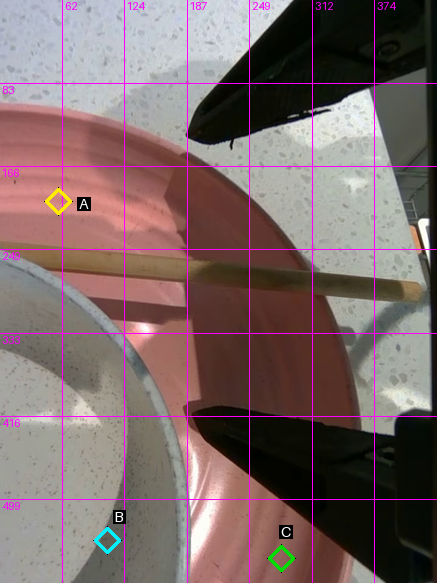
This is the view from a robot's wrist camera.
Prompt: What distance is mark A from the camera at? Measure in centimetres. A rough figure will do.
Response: The distance between the lens and mark A is 14 centimeters.

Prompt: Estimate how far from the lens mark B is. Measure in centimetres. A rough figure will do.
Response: The z-distance from the camera to mark B is 11 centimeters.

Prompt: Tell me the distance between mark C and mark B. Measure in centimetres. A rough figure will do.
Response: The actual distance between mark C and mark B is close to 5 centimeters.

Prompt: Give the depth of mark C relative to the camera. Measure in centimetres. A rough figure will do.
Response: Relative to the camera, mark C sits at a depth of 11 centimeters.

